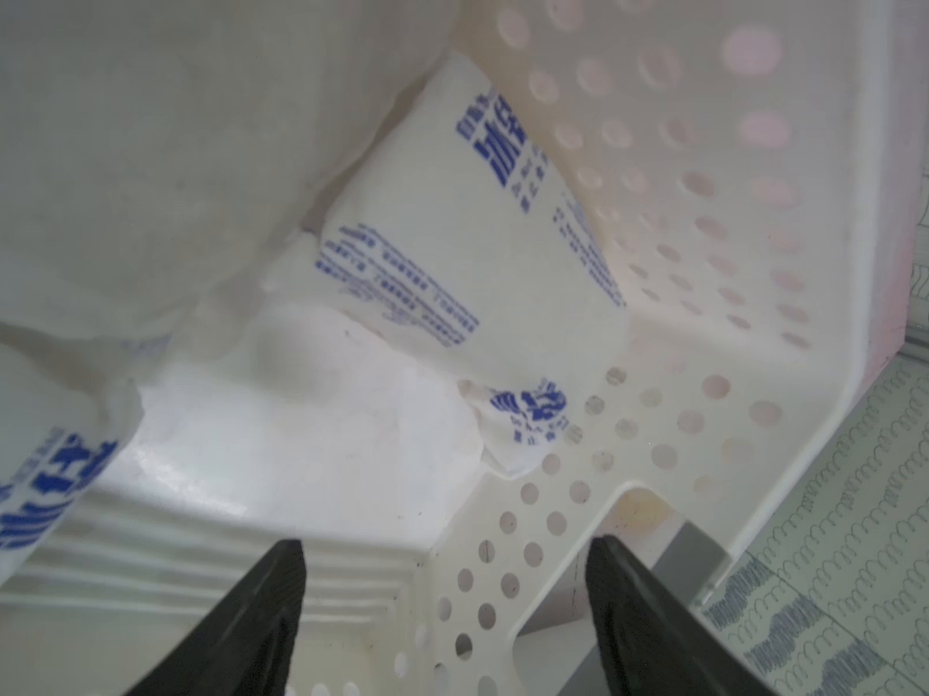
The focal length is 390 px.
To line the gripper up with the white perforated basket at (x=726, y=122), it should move 5 cm to the right and 9 cm up.
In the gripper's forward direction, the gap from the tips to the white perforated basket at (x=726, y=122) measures 2 cm.
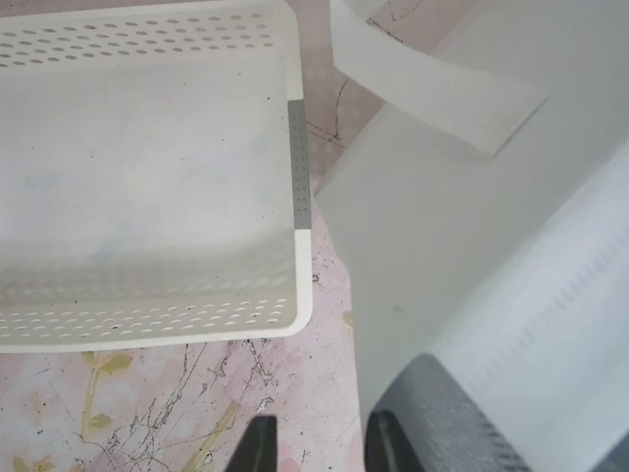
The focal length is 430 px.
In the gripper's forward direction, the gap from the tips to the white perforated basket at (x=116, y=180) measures 27 cm.
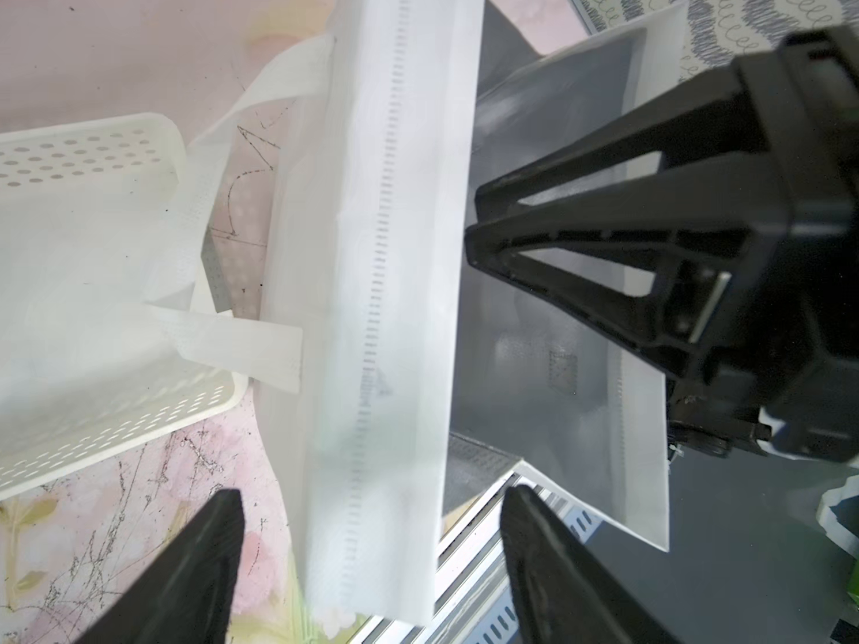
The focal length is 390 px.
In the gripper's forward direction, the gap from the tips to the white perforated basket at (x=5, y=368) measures 19 cm.
